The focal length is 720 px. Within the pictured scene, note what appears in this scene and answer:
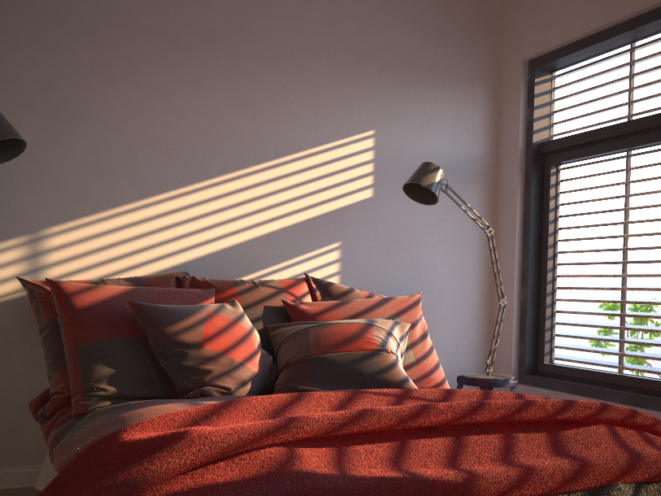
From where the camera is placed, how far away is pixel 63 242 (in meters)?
3.43

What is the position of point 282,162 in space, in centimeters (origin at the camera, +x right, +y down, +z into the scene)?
(-26, -46, 392)

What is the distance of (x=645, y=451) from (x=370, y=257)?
227cm

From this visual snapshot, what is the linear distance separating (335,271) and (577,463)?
7.45 ft

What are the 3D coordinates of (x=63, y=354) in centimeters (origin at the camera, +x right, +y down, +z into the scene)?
(-111, 44, 299)

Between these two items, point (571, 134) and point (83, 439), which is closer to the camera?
point (83, 439)

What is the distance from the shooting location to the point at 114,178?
11.6 ft

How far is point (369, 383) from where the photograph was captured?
2828 millimetres

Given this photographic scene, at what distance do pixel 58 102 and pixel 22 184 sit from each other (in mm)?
423

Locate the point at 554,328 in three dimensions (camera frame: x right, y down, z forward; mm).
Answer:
(1326, 474, 4224)

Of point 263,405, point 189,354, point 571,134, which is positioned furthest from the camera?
point 571,134

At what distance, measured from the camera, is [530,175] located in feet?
14.2

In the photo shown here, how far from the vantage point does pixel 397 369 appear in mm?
2880

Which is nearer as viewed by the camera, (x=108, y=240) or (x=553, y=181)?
(x=108, y=240)

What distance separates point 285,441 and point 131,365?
1.25m

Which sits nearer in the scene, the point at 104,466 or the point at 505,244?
the point at 104,466

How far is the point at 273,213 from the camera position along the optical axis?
388 centimetres

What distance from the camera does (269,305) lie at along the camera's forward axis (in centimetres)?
344

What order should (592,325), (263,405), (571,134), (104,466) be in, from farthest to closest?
(571,134), (592,325), (263,405), (104,466)

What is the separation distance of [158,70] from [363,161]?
3.94ft

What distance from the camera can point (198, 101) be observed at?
374 centimetres

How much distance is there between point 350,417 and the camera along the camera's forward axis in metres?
1.81

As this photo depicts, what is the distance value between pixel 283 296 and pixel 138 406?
1135mm
